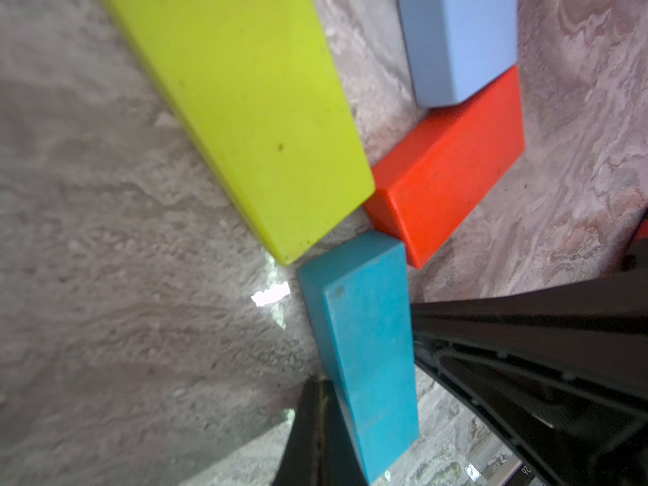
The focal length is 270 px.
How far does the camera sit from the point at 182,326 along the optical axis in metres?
0.07

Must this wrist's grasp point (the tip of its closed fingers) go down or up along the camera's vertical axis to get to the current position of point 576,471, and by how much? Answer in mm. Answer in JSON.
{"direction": "down", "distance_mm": 18}

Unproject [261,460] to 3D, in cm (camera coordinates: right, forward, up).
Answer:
(-2.1, 9.4, -7.0)

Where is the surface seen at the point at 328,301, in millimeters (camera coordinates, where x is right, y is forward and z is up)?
(1, 70, -14)

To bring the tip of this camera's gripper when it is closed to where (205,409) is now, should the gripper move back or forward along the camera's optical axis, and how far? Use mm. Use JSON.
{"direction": "back", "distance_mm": 19}

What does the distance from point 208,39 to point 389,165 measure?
5.2 cm

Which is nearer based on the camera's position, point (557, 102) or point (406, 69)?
point (406, 69)

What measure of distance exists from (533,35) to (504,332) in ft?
0.35

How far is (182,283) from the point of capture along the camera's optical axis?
0.06m

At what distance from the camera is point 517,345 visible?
0.08m

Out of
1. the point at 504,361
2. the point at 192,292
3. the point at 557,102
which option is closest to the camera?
the point at 192,292

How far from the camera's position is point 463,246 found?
12.2 cm

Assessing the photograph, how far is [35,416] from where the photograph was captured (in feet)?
0.18

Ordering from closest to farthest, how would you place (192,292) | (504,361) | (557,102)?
(192,292), (504,361), (557,102)

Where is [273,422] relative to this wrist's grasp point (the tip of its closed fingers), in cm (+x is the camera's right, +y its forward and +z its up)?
(-1.5, -0.4, -0.7)

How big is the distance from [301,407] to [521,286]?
6.08 inches

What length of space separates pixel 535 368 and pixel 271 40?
4.09 inches

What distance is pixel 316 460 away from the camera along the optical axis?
6.4 cm

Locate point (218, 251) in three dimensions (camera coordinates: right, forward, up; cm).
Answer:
(-2.6, 6.6, -0.2)

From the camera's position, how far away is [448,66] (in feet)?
0.23

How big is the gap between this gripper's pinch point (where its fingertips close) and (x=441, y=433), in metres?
0.12

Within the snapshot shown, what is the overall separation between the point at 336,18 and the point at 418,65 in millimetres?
26

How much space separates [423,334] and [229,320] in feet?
0.22

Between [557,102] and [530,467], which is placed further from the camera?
[557,102]

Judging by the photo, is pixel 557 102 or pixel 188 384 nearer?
pixel 188 384

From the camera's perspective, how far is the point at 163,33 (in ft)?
0.13

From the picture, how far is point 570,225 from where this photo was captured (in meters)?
0.18
